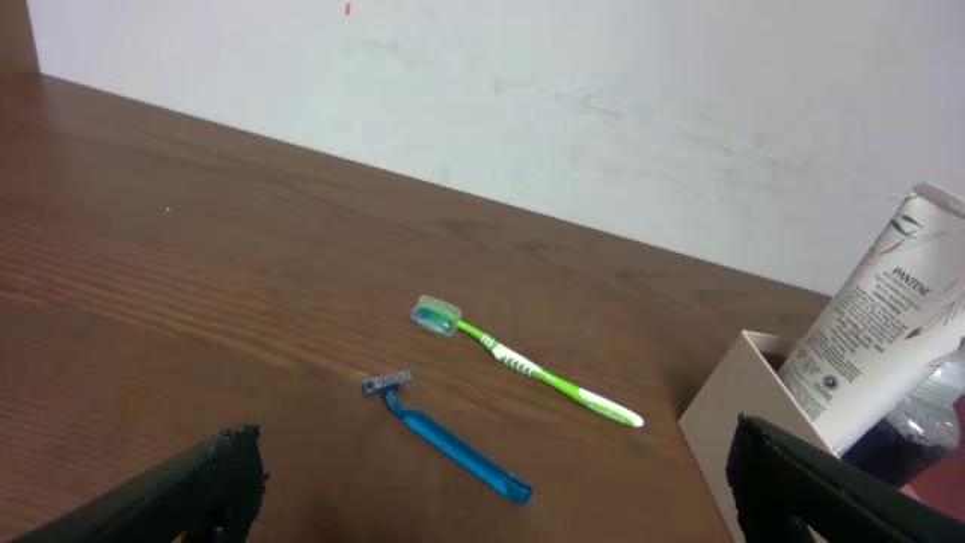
jaw tip to the white tube located at (890,326) distance	24.3 cm.
the toothbrush located at (438,315) lateral position vs fingertips	Left by 3.6 cm.
the toothbrush located at (438,315) offset from fingertips along pointing direction	25.2 cm.
